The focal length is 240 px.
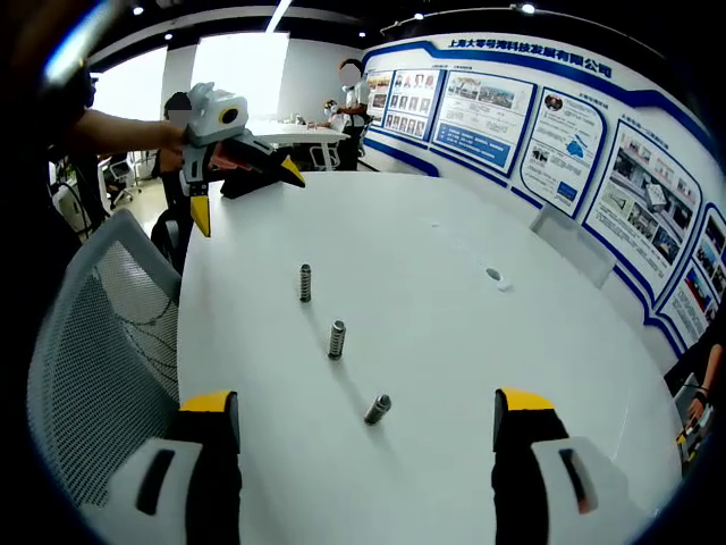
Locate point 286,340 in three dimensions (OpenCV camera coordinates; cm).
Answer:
(-10.0, 7.4, 27.7)

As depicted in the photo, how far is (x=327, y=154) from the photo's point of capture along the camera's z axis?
2.06m

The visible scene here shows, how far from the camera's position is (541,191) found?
5.216ft

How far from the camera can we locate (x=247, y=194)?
1.946 feet

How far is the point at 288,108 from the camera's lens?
334.1cm

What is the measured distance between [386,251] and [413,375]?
0.27m

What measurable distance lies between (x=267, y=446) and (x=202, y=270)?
11.89 inches

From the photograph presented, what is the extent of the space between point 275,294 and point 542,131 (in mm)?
2359

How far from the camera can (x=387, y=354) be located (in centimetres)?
28.9

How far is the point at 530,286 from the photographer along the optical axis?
0.49m

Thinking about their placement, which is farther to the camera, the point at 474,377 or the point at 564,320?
the point at 564,320

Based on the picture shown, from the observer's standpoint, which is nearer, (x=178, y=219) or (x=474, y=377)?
(x=474, y=377)

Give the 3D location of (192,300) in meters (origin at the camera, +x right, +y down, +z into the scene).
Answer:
(-0.261, 0.030, 0.287)

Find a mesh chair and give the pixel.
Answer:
[108, 342]

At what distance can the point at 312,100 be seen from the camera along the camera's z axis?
11.238 feet

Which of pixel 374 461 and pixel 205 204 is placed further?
pixel 205 204

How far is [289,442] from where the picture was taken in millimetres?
185

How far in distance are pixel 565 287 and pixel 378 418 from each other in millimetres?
682
